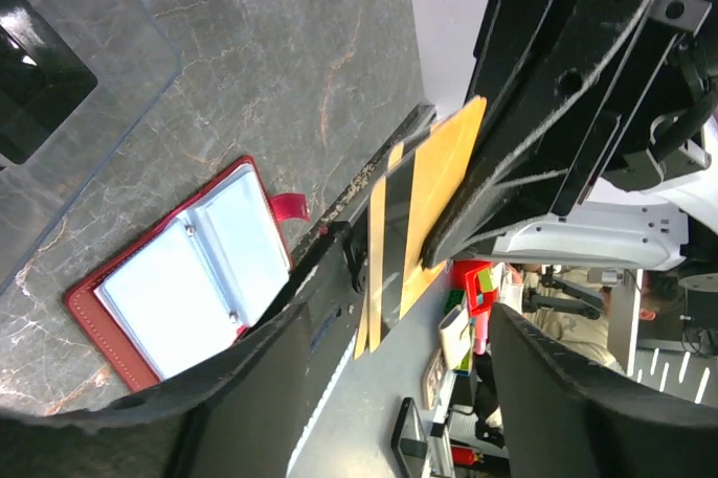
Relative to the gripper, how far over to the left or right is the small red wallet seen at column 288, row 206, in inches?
Left by 3.5 in.
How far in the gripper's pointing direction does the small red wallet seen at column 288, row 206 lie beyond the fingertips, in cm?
17.3 cm.
